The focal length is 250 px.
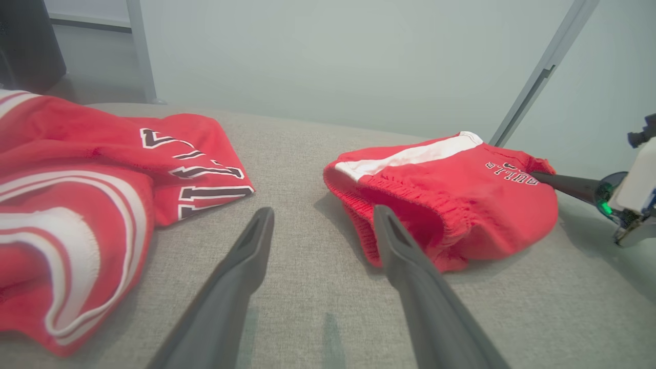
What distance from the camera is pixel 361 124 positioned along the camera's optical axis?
2.253 feet

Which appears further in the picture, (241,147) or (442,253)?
(241,147)

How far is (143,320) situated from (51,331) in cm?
4.6

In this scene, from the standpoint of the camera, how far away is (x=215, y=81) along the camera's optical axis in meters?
0.581

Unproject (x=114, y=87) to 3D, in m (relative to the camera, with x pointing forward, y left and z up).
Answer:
(1.314, 1.132, 0.481)

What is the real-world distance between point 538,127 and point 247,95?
838mm

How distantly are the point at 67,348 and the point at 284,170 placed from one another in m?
0.187

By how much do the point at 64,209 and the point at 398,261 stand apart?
0.151 m

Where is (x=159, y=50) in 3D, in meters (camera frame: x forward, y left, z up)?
(0.528, 0.355, 0.270)

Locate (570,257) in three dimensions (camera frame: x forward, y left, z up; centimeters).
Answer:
(22.9, -22.7, -7.4)

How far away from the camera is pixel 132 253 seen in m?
0.129

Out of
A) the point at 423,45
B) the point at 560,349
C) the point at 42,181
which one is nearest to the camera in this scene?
the point at 42,181

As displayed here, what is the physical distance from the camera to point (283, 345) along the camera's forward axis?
5.28 inches

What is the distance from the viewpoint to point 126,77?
4.691ft

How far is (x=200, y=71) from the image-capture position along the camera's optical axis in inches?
22.17

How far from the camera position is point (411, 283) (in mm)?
70

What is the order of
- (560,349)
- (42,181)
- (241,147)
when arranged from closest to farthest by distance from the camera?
(42,181)
(560,349)
(241,147)

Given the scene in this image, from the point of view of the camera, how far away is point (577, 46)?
608mm

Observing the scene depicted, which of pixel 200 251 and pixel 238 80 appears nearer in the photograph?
pixel 200 251

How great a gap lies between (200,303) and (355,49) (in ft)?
1.992

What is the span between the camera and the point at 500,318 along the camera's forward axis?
169 millimetres

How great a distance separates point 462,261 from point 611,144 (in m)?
1.072

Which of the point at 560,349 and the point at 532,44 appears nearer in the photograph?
the point at 560,349
